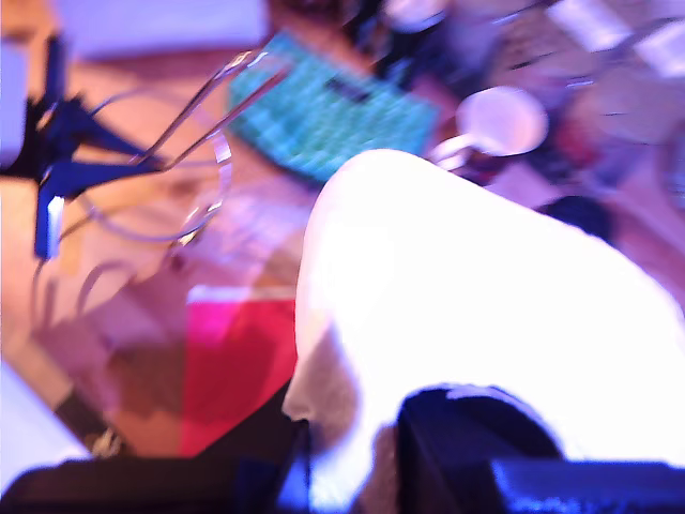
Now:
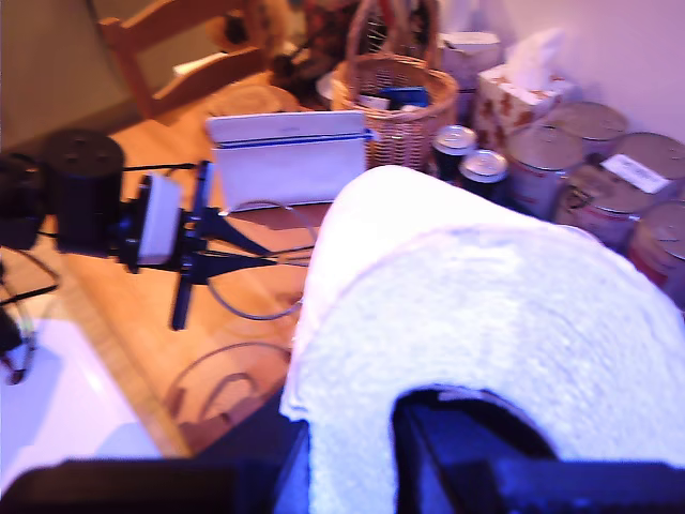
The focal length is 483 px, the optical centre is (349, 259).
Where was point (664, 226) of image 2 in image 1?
[609, 95]
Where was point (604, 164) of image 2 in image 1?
[549, 11]
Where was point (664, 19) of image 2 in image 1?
out of view
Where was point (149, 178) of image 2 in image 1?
out of view
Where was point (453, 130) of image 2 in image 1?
out of view
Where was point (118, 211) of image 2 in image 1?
out of view
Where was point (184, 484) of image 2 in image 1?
on the gripper
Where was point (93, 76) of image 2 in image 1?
out of view
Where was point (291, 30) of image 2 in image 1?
out of view
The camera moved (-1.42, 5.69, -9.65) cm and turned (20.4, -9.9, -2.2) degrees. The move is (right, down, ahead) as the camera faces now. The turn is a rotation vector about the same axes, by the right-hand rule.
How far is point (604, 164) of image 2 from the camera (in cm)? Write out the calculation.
In image 1: (549, 11)
Lens distortion: small
Corrected for the turn = (549, 11) rotated by (-20.4, 9.9, 2.2) degrees = (633, 199)
Disparity in y = 199 − 164 = 35 px
Pixels from centre = 199 − 259 = -60 px
Depth = (focal length × move down − pixels from centre × move ahead) ÷ disparity = (483 × 5.69 − (-60) × (-9.65)) ÷ 35 = (2748.27 − 579) ÷ 35 = 2169.27 ÷ 35 = 62.0 cm
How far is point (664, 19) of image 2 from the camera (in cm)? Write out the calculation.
In image 1: out of view, so can't triangulate
Depth by eye ≈ 62.1 cm
